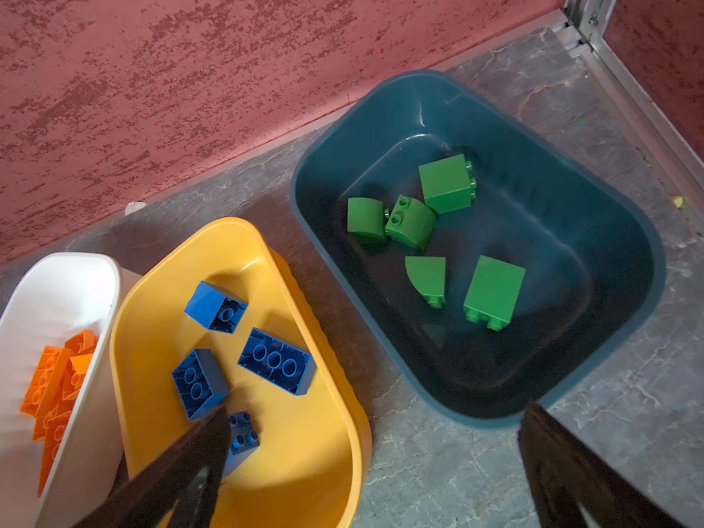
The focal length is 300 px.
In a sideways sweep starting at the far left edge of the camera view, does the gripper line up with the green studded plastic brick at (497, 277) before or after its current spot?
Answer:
after
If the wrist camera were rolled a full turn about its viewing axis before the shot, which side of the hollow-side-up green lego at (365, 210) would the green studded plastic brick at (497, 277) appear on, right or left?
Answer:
right
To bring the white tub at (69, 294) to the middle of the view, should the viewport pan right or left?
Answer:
left
